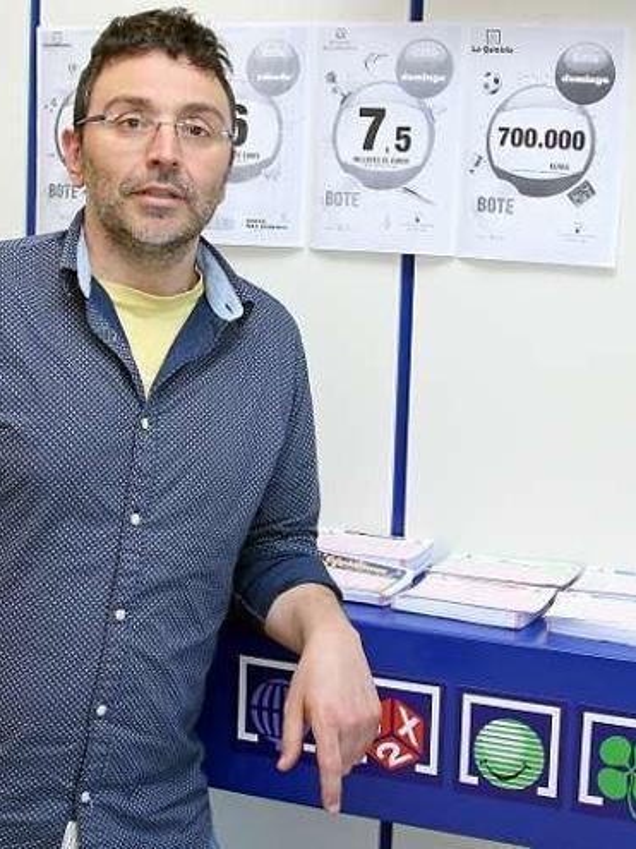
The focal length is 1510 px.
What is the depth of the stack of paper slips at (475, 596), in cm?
203.3
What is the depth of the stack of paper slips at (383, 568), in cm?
213.7
